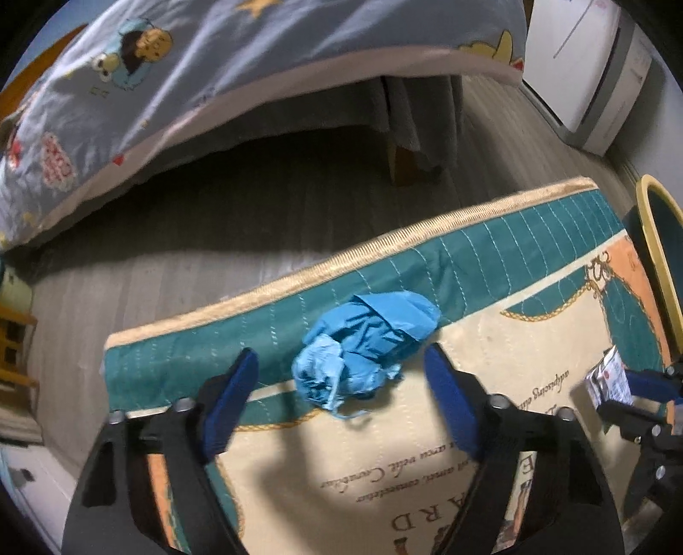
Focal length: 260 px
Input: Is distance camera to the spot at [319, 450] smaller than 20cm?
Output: Yes
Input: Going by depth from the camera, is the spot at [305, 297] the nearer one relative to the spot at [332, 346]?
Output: No
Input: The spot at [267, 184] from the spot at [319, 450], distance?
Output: ~50.2cm
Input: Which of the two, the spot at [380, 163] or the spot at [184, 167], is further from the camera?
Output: The spot at [184, 167]
